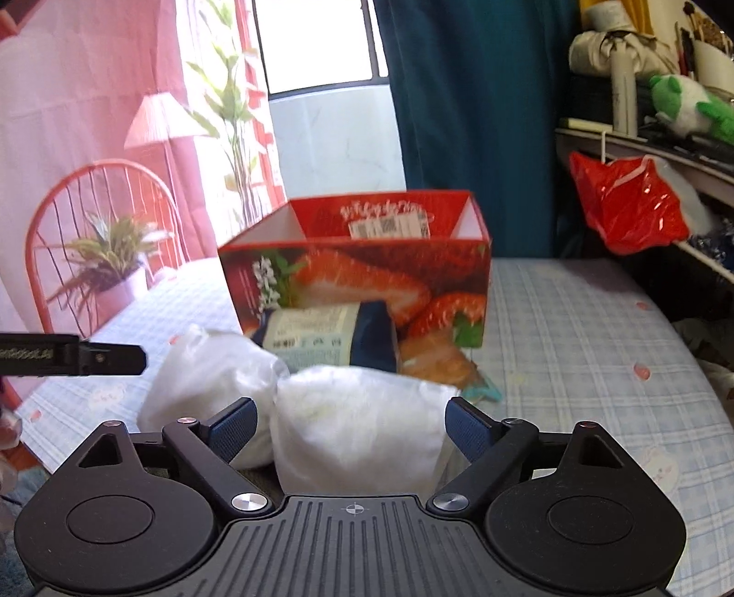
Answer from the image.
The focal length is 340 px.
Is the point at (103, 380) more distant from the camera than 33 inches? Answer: Nope.
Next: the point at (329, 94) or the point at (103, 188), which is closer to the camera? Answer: The point at (103, 188).
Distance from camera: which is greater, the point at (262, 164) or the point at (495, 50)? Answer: The point at (262, 164).
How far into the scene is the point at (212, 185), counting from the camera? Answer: Around 32.2 inches.
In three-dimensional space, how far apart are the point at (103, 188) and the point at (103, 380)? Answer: Around 15.2 inches.
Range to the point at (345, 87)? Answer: Around 70.3 inches.
